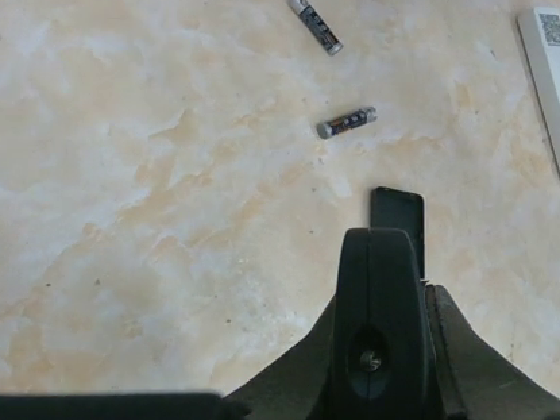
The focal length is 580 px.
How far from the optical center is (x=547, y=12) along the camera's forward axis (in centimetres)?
45.7

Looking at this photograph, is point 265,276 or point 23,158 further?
point 265,276

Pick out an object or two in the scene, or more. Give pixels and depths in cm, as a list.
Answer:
- black remote control [397, 211]: 37.0 cm
- code label [552, 30]: 45.4 cm

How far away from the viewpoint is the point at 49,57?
1.025 feet

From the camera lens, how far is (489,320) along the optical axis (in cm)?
38.6

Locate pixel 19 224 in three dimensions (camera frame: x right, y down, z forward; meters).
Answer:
(-0.115, 0.007, 0.290)

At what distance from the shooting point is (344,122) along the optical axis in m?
0.369

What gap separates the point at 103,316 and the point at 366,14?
257 mm

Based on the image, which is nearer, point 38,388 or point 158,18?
point 38,388

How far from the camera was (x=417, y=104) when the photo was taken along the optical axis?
15.86 inches

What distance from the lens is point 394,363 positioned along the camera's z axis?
0.082m

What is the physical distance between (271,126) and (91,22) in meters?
0.106

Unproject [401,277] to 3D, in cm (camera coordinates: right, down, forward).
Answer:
(1.9, 1.0, 8.9)

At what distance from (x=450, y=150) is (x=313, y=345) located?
328 millimetres

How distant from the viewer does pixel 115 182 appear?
310 millimetres

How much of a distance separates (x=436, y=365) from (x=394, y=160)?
296 millimetres

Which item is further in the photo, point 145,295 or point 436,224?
point 436,224

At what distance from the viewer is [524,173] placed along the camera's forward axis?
0.432 meters
